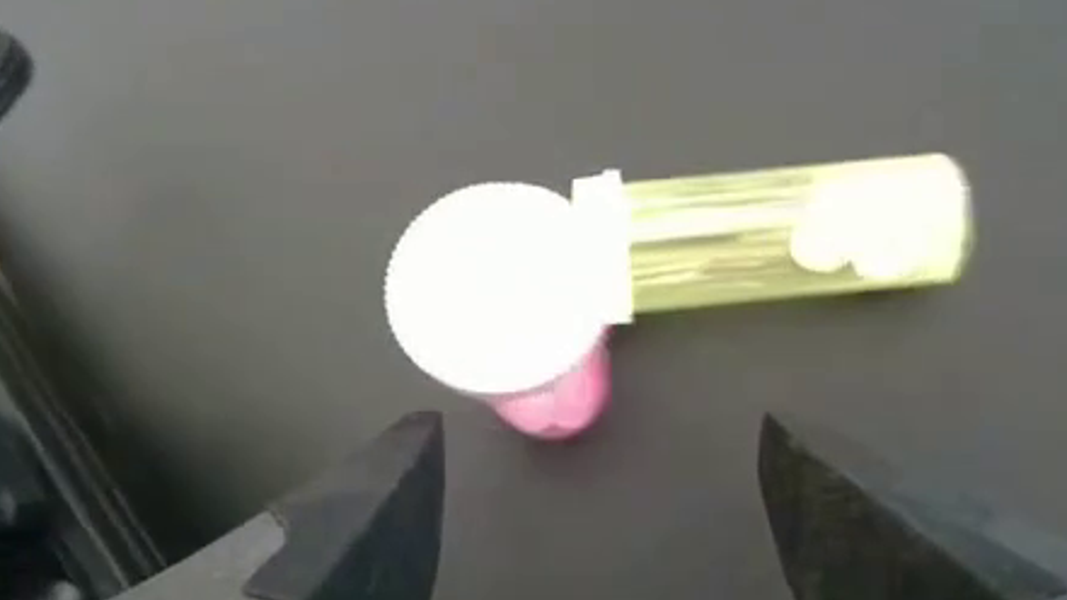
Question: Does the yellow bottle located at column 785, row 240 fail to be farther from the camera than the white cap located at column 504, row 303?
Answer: no

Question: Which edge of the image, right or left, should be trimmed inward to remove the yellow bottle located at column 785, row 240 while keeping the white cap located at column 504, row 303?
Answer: right

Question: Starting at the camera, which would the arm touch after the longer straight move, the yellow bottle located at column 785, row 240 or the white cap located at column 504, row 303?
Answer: the yellow bottle

